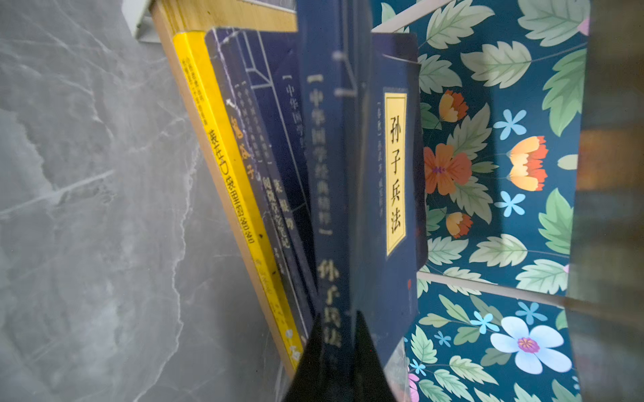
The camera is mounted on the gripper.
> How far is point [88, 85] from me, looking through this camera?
0.107 meters.
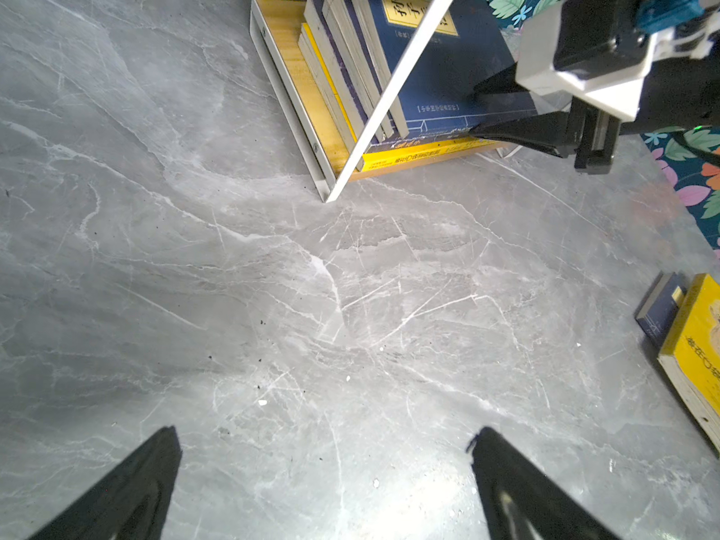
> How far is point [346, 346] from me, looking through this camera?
0.255 meters.
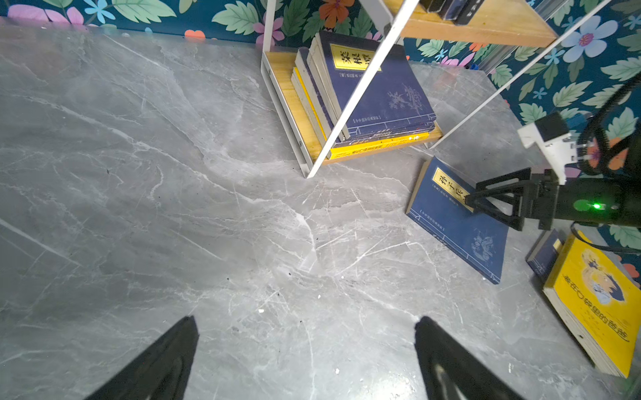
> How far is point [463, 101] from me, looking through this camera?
0.581 meters.
